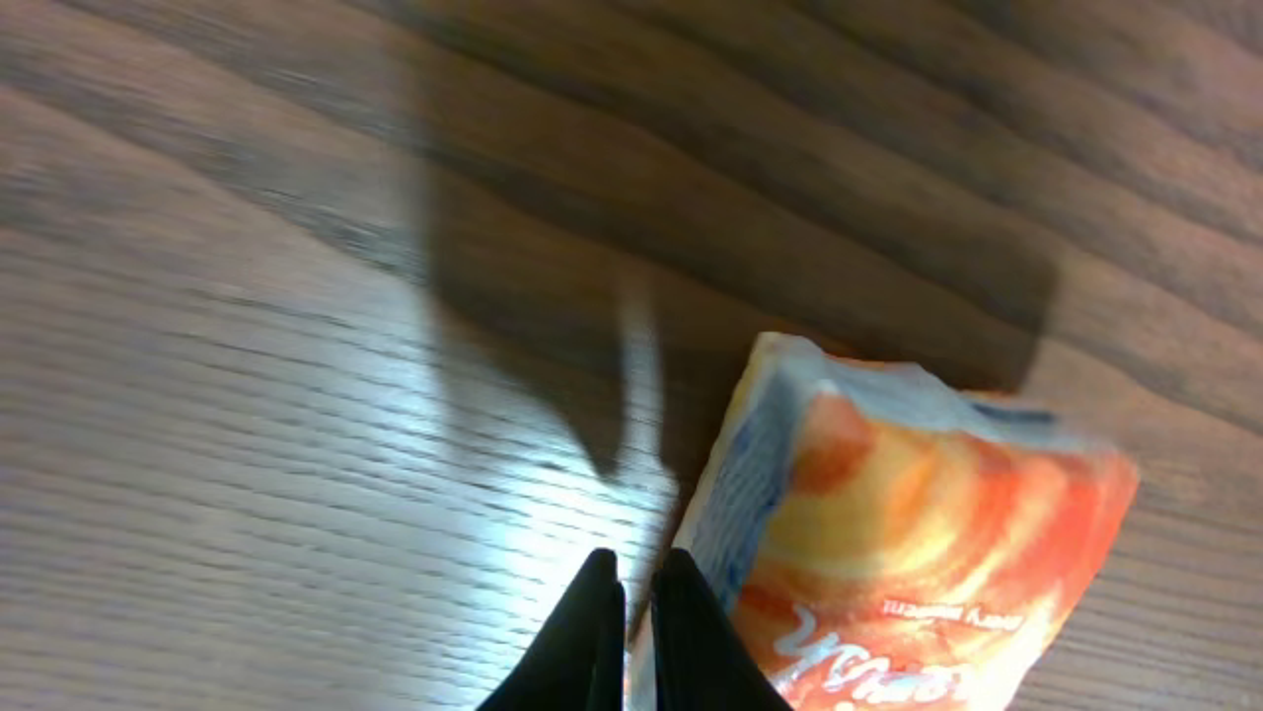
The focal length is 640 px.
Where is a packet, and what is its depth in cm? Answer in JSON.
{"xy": [900, 524], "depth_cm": 8.6}
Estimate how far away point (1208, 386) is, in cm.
11.0
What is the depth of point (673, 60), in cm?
8.5
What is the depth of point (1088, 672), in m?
0.14
